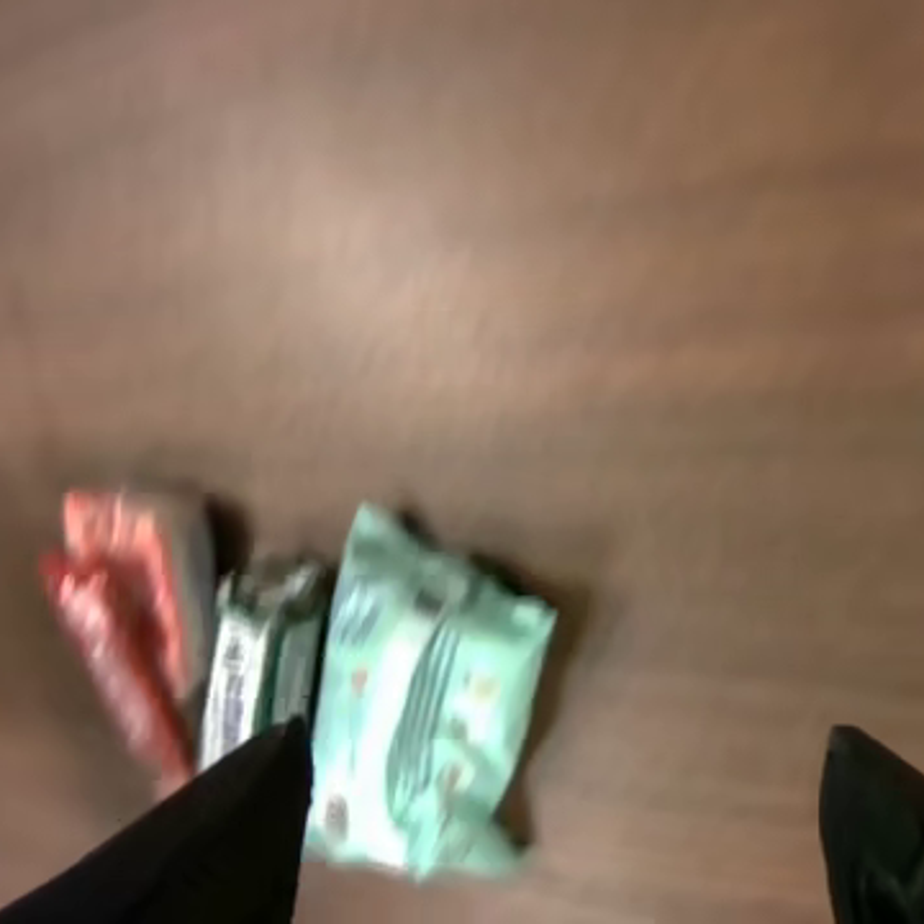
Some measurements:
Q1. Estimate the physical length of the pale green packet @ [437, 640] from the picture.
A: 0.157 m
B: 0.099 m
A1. B

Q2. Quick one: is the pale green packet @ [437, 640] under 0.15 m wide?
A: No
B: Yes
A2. B

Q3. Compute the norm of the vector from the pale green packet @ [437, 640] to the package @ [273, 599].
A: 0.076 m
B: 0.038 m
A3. A

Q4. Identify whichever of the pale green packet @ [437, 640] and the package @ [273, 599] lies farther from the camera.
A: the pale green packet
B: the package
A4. B

